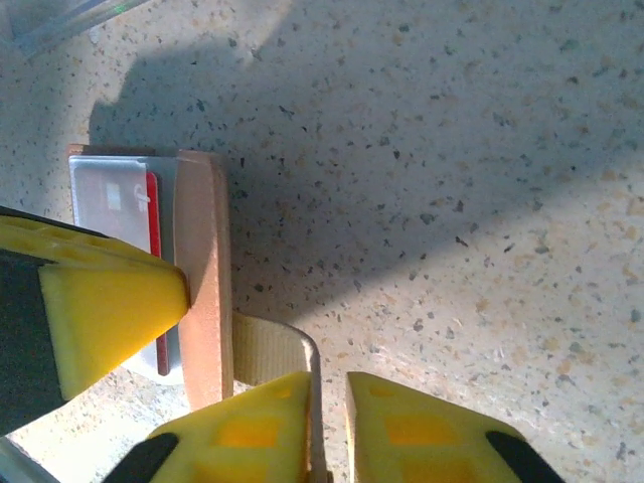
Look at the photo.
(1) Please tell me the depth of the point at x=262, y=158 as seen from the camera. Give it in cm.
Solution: 14.3 centimeters
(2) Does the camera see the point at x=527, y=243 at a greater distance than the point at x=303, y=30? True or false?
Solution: false
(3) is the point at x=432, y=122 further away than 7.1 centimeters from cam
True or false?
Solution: true
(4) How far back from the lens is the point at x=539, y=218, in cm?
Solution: 10.3 centimeters
